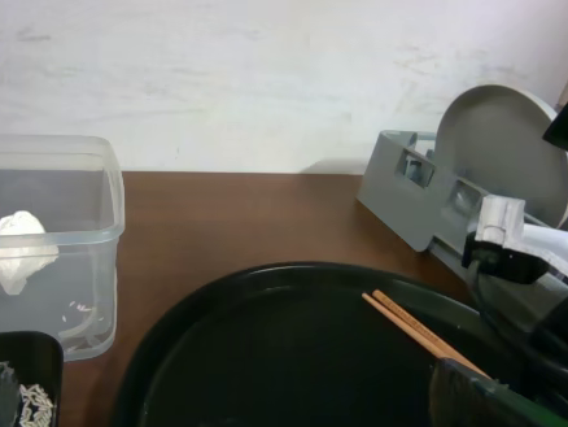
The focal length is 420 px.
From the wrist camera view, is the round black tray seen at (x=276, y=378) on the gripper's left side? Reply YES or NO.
NO.

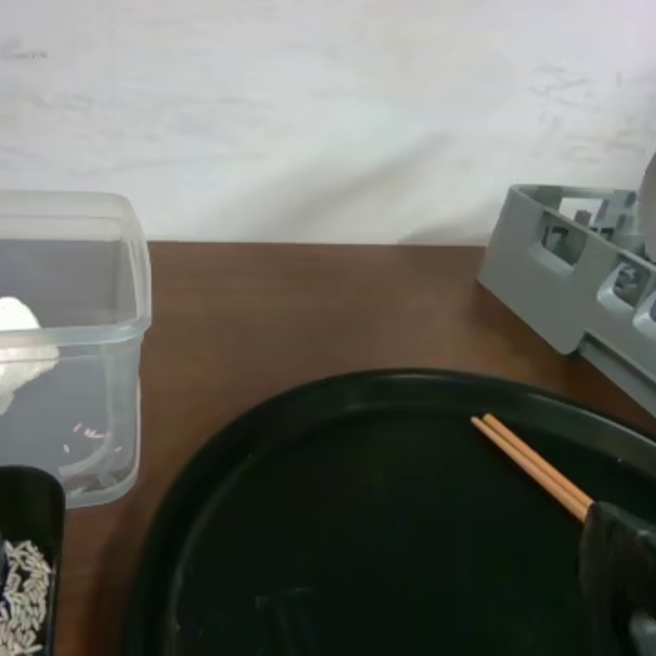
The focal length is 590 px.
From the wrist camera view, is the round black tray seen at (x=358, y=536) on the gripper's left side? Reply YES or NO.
NO.

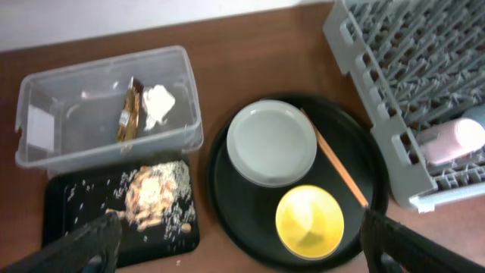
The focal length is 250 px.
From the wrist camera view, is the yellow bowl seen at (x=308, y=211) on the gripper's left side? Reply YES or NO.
NO.

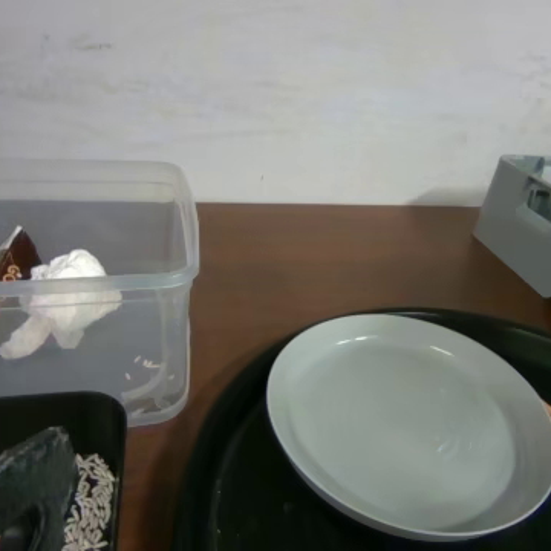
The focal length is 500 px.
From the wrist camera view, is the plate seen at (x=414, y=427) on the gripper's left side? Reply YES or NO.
NO.

